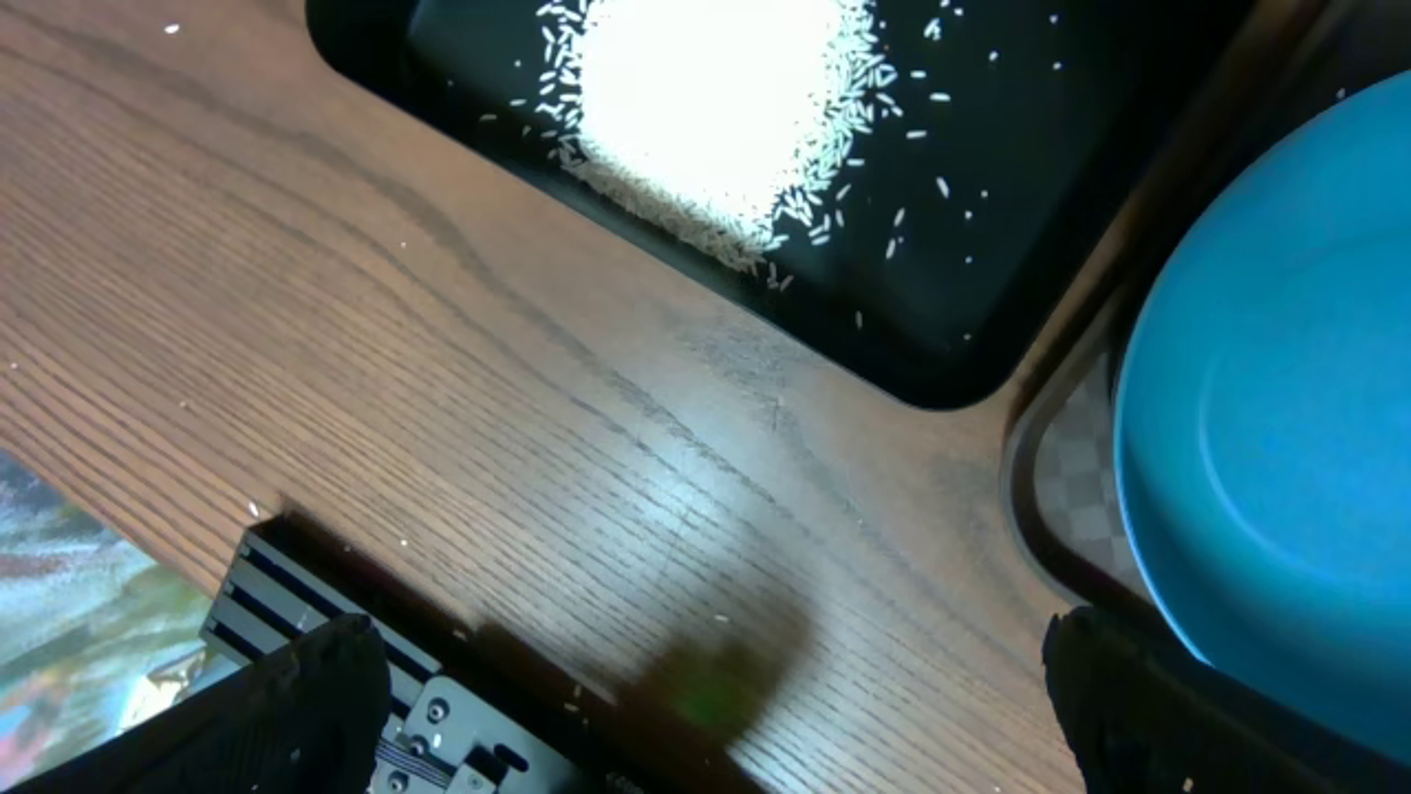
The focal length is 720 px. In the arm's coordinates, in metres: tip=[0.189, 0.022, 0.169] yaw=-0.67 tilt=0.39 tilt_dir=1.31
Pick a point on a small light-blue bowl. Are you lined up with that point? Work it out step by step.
Small light-blue bowl: at (1262, 453)
Where the gripper would land: (786, 442)
Offset right in the image: about 0.161 m
Offset up in the image: about 0.003 m
Image right, in the arm's axes = (cos(yaw), sin(yaw)) = (cos(-0.67), sin(-0.67)) = (0.784, -0.621)
Image up, in the arm's axes = (-sin(yaw), cos(yaw)) = (0.621, 0.784)
Move = offset right * image right + offset up * image up = 0.161 * (0.784, -0.621) + 0.003 * (0.621, 0.784) = (0.128, -0.098) m
New position = tip + move = (0.189, 0.022) + (0.128, -0.098) = (0.317, -0.076) m
Distance to move = sqrt(0.128^2 + (-0.098)^2) = 0.161 m
Lined up (within 0.02 m)? 0.161 >= 0.02, so no
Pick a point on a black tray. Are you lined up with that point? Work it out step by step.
Black tray: at (1046, 133)
Where the gripper would land: (786, 442)
Offset right in the image: about 0.087 m
Offset up in the image: about 0.110 m
Image right, in the arm's axes = (cos(yaw), sin(yaw)) = (cos(-0.67), sin(-0.67)) = (0.784, -0.621)
Image up, in the arm's axes = (-sin(yaw), cos(yaw)) = (0.621, 0.784)
Move = offset right * image right + offset up * image up = 0.087 * (0.784, -0.621) + 0.110 * (0.621, 0.784) = (0.137, 0.032) m
New position = tip + move = (0.189, 0.022) + (0.137, 0.032) = (0.326, 0.054) m
Distance to move = sqrt(0.137^2 + 0.032^2) = 0.141 m
Lined up (within 0.02 m)? 0.141 >= 0.02, so no
